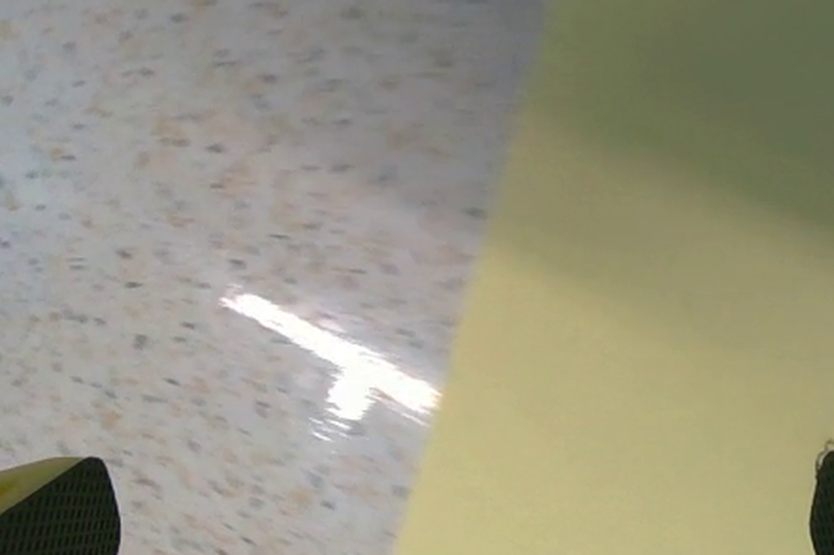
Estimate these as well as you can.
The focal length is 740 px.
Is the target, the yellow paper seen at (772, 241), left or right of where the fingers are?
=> Right.
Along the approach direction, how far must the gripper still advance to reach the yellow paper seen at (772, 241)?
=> Roughly 0.055 m.
